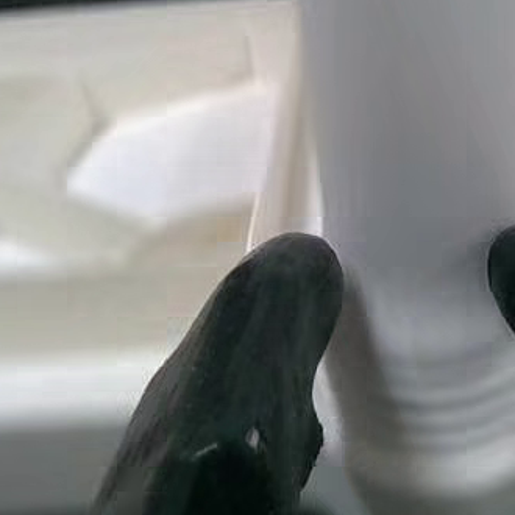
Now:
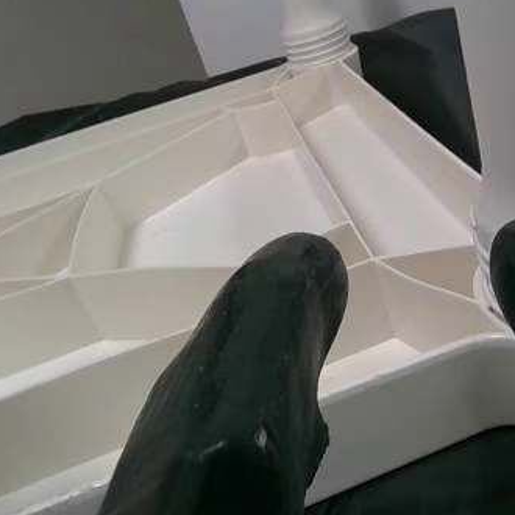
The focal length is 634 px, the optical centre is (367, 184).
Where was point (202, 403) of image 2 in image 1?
on the gripper
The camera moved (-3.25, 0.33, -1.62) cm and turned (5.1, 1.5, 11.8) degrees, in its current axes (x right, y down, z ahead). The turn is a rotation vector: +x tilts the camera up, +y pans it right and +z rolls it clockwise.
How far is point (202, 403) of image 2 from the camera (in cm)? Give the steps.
Match in image 1: it moves with the camera, so can't triangulate
Estimated depth ≈ 6.0 cm
